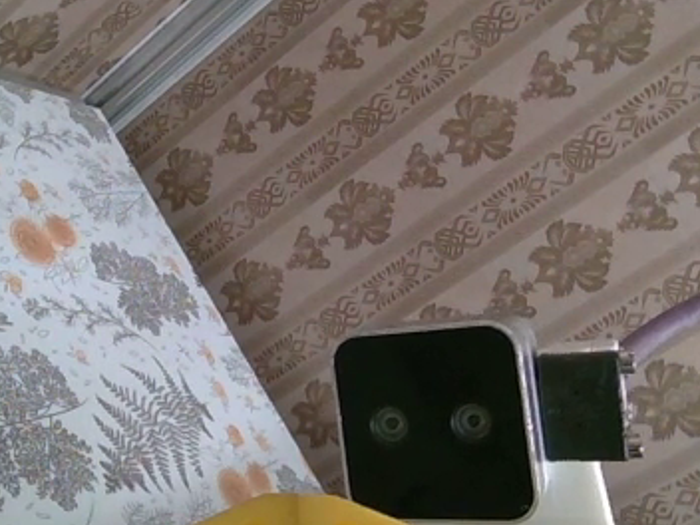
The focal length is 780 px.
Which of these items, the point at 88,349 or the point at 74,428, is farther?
the point at 88,349

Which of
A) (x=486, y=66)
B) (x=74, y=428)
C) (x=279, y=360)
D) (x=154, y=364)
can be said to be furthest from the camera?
(x=279, y=360)

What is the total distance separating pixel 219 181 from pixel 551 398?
2.157 ft

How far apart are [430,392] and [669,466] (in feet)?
1.869

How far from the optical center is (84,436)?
0.470m

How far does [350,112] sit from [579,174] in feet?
0.715

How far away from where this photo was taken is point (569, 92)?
2.266 feet

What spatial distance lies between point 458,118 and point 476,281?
0.492 feet

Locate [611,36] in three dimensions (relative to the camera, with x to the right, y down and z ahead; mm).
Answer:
(223, -194, 680)

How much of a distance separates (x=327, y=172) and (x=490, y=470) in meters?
0.606

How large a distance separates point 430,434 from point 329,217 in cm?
59.1

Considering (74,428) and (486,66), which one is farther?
(486,66)

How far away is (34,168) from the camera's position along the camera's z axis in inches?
23.62

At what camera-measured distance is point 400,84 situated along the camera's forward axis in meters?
0.735

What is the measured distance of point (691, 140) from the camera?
662 millimetres

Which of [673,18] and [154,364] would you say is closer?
[154,364]

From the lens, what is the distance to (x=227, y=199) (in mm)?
787

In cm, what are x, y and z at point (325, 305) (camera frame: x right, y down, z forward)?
(-2.5, 4.1, 75.5)

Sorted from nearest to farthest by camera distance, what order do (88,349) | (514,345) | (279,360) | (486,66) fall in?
(514,345), (88,349), (486,66), (279,360)

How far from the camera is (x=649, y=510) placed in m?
0.671

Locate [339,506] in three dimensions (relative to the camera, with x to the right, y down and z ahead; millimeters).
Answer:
(-1, 27, 86)

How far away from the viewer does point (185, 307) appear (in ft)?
2.240

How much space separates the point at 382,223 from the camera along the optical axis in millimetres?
739
